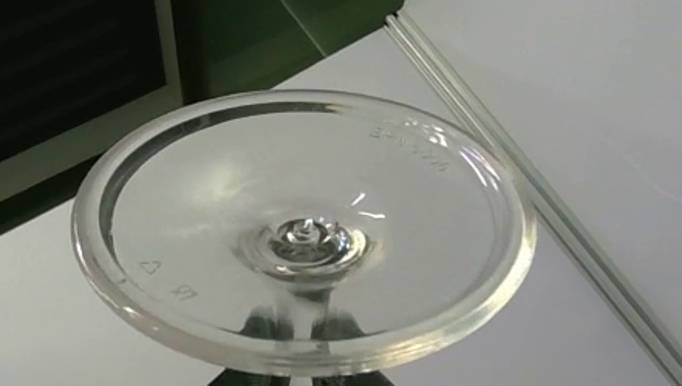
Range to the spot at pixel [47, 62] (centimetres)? 217.4 centimetres.
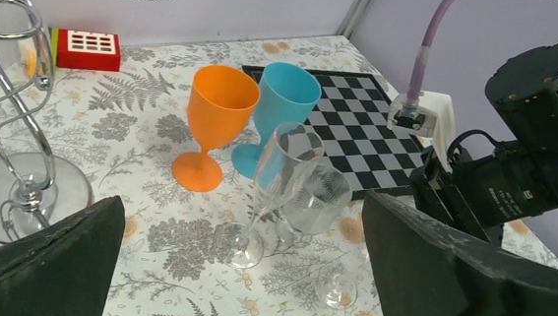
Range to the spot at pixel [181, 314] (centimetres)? 47.8 centimetres.
